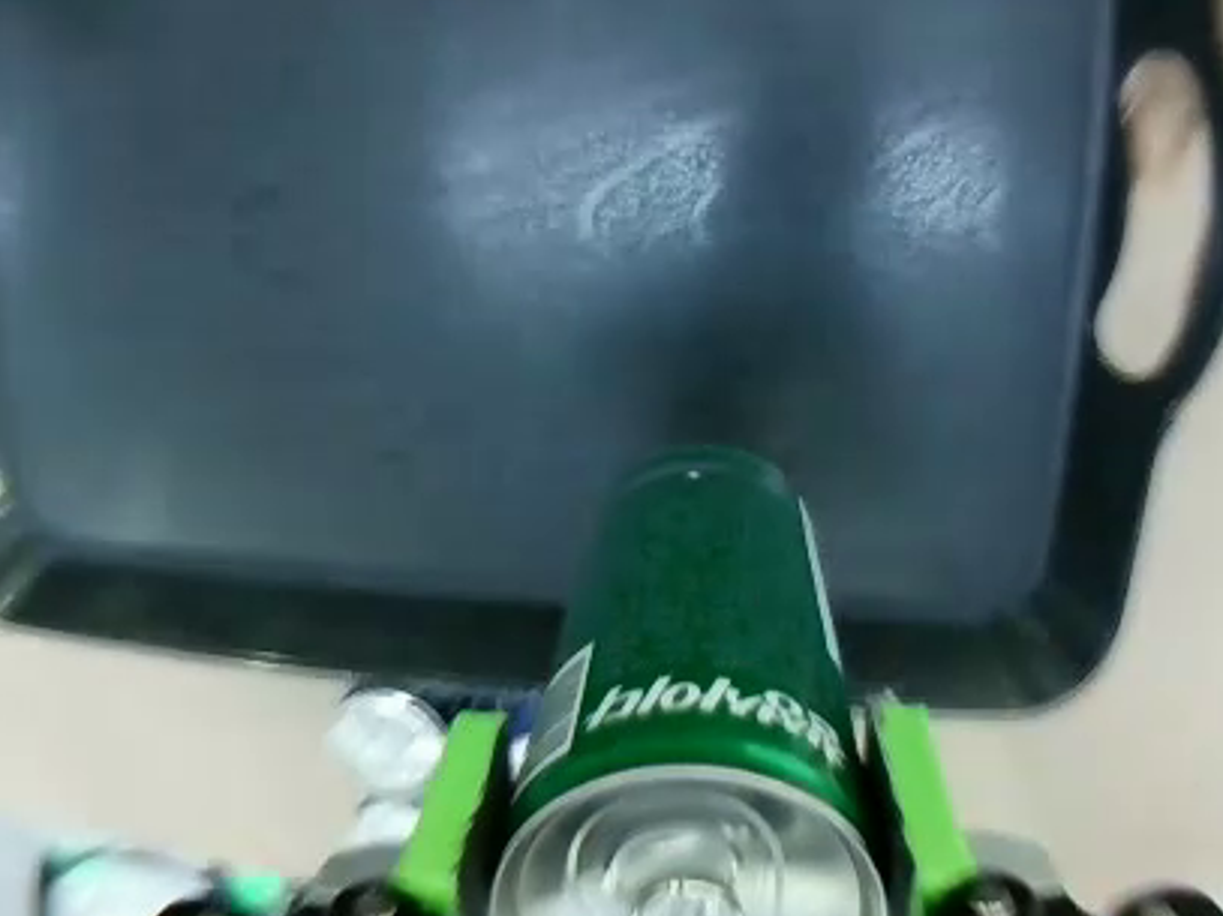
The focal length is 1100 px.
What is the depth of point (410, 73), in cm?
30.2
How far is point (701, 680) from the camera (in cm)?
14.5
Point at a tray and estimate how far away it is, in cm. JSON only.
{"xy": [494, 88], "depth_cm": 30.2}
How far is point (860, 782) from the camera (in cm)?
13.9
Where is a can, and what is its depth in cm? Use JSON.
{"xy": [689, 905], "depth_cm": 12.8}
